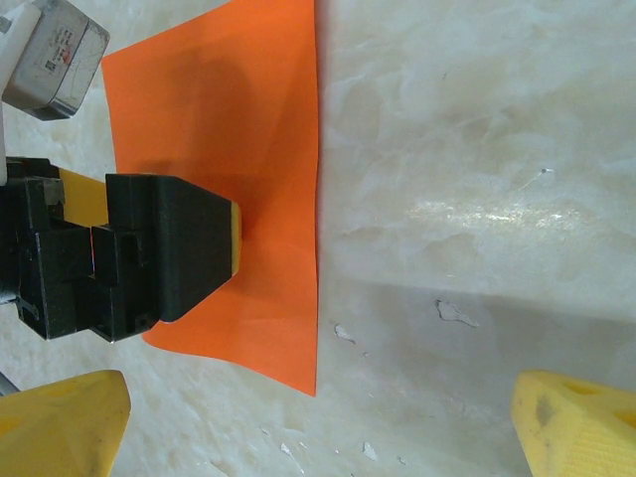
fingertips to the orange sheet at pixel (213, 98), forward component along the approach axis only in inches?
6.5 in
In the hand cam, gripper up or down to aim squarely at the orange sheet?
up
Measure the sideways offset of the orange sheet from the jaws. (Unit: inches)
left 2.3 in
